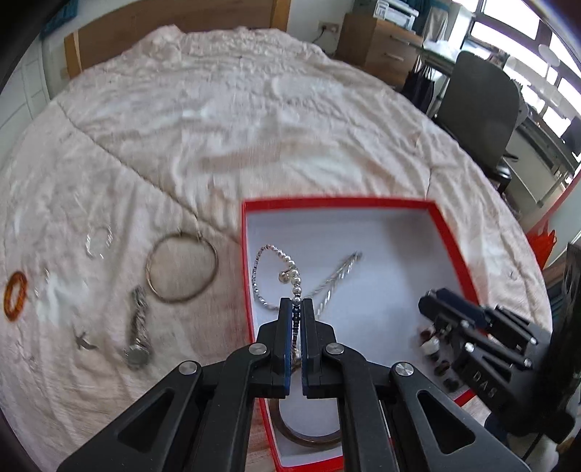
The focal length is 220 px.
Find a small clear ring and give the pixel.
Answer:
[97, 241]

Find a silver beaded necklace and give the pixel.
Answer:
(268, 254)

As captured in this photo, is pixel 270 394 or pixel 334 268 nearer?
pixel 270 394

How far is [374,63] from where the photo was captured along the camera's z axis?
107.7 cm

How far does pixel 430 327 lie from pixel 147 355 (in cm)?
25.0

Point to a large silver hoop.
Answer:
(181, 268)

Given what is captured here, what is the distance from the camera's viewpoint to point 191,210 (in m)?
0.204

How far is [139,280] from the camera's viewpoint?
16.0cm

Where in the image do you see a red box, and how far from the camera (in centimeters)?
(447, 235), 20.0 centimeters

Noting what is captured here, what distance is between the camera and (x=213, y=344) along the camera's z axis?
14.8cm

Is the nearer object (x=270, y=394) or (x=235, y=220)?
(x=270, y=394)

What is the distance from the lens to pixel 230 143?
26.7 cm

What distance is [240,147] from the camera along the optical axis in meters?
0.259

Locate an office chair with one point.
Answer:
(479,105)

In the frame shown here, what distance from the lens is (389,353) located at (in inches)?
6.52

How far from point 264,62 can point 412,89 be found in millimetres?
1137

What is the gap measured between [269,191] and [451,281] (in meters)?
0.218

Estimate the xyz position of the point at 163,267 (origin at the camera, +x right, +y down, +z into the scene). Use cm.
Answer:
(-11.6, 1.7, 17.3)

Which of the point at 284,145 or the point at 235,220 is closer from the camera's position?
the point at 235,220

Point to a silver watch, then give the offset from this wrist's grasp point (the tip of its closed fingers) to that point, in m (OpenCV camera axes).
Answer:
(137, 326), offset (-0.128, 0.030, 0.010)

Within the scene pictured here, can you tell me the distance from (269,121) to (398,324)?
0.327 meters

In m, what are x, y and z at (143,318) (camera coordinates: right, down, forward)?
(-0.124, 0.059, 0.146)

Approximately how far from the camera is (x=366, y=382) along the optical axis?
6.1 centimetres
